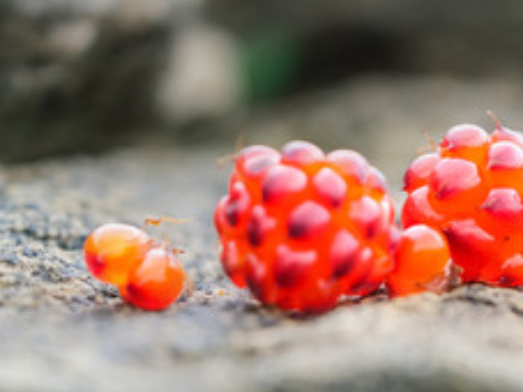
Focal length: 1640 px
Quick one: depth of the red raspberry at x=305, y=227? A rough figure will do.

5 inches.

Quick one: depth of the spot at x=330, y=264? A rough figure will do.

5 inches.

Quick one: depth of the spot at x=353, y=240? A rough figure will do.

5 inches.

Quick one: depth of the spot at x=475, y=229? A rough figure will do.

5 inches.

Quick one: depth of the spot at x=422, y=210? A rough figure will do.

5 inches.

